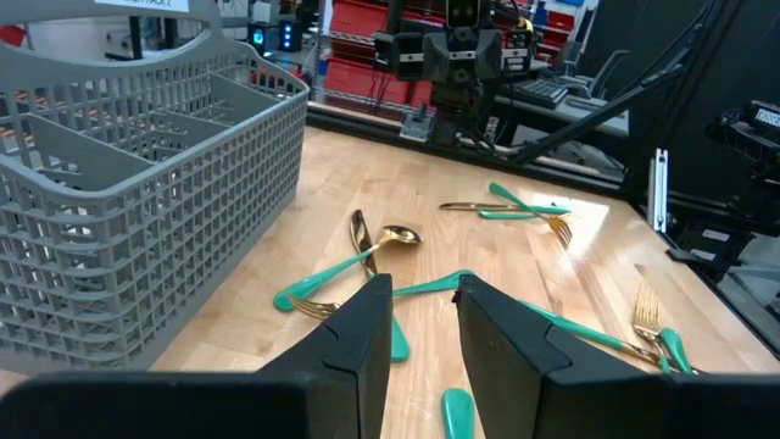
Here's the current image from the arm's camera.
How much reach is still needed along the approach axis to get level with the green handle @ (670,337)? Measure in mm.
225 millimetres.
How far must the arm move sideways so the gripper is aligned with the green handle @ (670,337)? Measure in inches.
Right: 10.2 inches.
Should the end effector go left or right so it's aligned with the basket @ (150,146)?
Left.
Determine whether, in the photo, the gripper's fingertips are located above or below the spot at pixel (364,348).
Above.
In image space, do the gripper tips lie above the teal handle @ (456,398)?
Yes.
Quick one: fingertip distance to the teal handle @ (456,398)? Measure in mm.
198 millimetres.
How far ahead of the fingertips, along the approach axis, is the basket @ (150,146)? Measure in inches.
10.2 inches.
